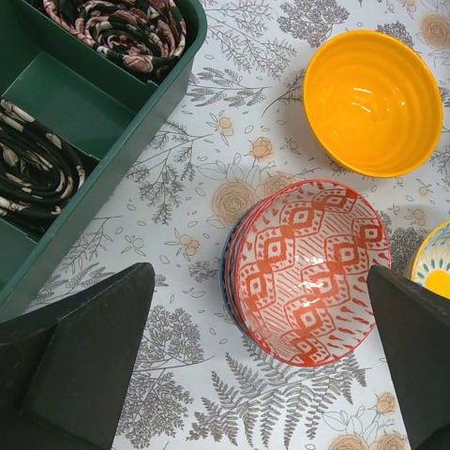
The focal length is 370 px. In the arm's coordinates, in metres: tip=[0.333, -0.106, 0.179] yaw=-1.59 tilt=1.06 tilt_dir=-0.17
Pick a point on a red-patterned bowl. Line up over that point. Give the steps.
Red-patterned bowl: at (313, 239)
Going straight down, the gripper lands at: (232, 277)
Offset right in the picture ≈ 0.069 m
Offset up in the picture ≈ 0.030 m
Picture right, in the arm's axes = (cos(yaw), sin(yaw)) = (cos(-1.59), sin(-1.59)) = (-0.019, -1.000)
Picture up, in the arm's axes = (-sin(yaw), cos(yaw)) = (1.000, -0.019)
Move = offset right × picture right + offset up × picture up = 0.069 × (-0.019, -1.000) + 0.030 × (1.000, -0.019) = (0.029, -0.070) m
Goal = tip + move = (0.333, -0.106) + (0.029, -0.070) = (0.362, -0.176) m
Length of the move = √(0.029² + (-0.070)²) = 0.076 m
Already lined up (within 0.02 m)? 0.076 ≥ 0.02, so no
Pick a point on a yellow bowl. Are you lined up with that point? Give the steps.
Yellow bowl: at (374, 108)
Going straight down, the gripper lands at: (232, 277)
Offset right in the picture ≈ 0.141 m
Offset up in the picture ≈ 0.157 m
Picture right, in the arm's axes = (cos(yaw), sin(yaw)) = (cos(-1.59), sin(-1.59)) = (-0.019, -1.000)
Picture up, in the arm's axes = (-sin(yaw), cos(yaw)) = (1.000, -0.019)
Move = offset right × picture right + offset up × picture up = 0.141 × (-0.019, -1.000) + 0.157 × (1.000, -0.019) = (0.154, -0.144) m
Goal = tip + move = (0.333, -0.106) + (0.154, -0.144) = (0.487, -0.250) m
Length of the move = √(0.154² + (-0.144)²) = 0.211 m
Lined up (within 0.02 m)? 0.211 ≥ 0.02, so no
